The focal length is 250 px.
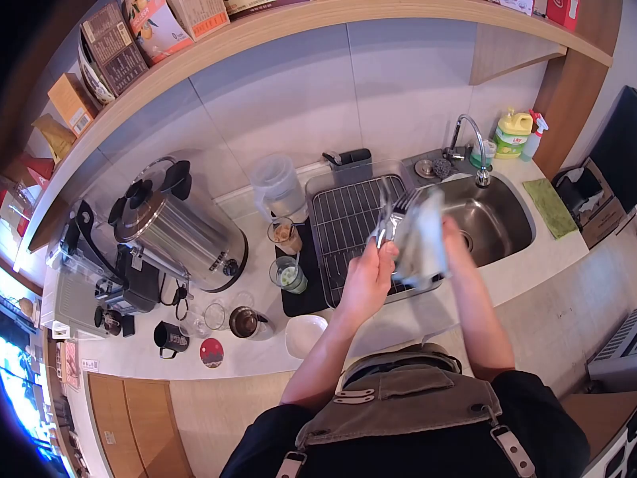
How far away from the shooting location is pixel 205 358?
2.232ft

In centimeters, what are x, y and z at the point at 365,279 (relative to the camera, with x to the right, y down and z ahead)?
(6.6, 5.8, 33.8)

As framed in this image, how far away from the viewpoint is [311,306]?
0.714 meters

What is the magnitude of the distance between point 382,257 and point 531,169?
913 millimetres

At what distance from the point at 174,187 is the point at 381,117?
2.022 ft

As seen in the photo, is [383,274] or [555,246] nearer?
[383,274]

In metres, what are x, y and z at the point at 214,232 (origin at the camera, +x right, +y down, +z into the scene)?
(-0.309, -0.021, 0.683)

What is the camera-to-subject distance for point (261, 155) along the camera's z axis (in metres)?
0.725

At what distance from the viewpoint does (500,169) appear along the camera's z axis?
2.415 ft

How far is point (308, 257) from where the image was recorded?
0.745 metres

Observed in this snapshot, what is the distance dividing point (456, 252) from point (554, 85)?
34.39 inches

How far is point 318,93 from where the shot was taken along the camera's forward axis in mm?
582

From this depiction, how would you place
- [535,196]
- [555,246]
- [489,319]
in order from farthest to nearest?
[535,196]
[555,246]
[489,319]

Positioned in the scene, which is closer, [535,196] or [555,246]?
[555,246]

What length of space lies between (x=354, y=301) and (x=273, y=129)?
0.545 metres

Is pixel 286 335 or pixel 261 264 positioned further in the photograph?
pixel 261 264

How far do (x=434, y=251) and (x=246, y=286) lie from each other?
61.0 cm

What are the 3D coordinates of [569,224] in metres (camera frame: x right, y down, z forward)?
(0.951, -0.061, 0.563)

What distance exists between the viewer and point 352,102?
618mm

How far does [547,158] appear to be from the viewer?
0.842 m

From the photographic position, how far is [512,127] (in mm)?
611

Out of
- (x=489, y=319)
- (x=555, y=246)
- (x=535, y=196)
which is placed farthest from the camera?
(x=535, y=196)

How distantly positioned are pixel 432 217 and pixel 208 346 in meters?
0.755
